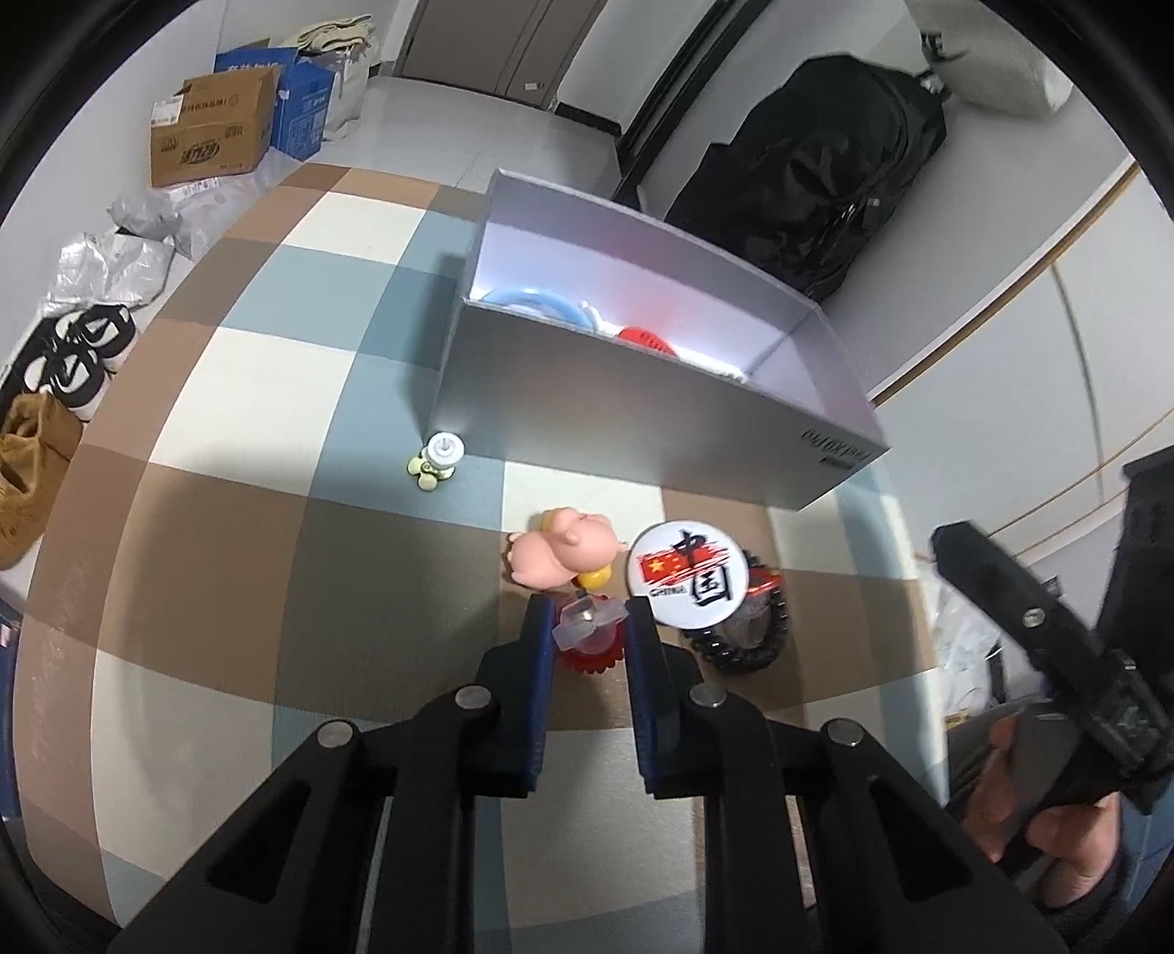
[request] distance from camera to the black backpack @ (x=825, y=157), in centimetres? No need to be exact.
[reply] Looks like 31 centimetres.
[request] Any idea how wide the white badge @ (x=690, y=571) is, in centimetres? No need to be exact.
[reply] About 4 centimetres.
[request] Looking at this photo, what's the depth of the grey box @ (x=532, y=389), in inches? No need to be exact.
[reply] I'd say 5 inches.
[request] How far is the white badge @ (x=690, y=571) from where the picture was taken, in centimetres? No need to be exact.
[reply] Approximately 15 centimetres.
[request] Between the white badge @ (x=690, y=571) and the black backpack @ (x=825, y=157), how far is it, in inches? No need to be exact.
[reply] About 18 inches, straight-line.
